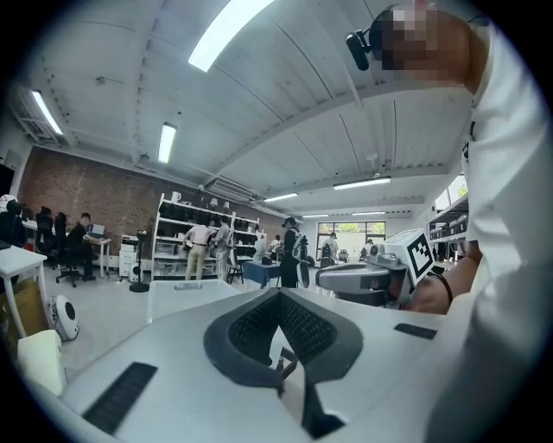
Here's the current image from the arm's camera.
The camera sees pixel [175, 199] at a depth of 2.67 m.
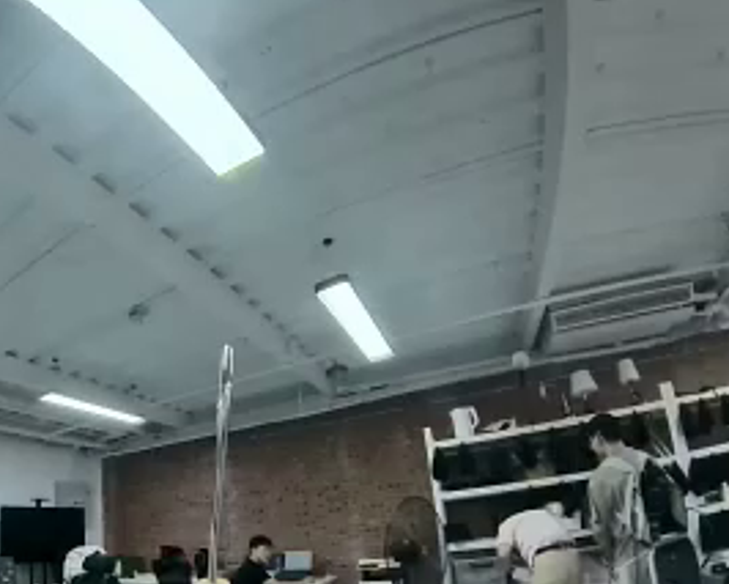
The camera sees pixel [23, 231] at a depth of 1.77 m.
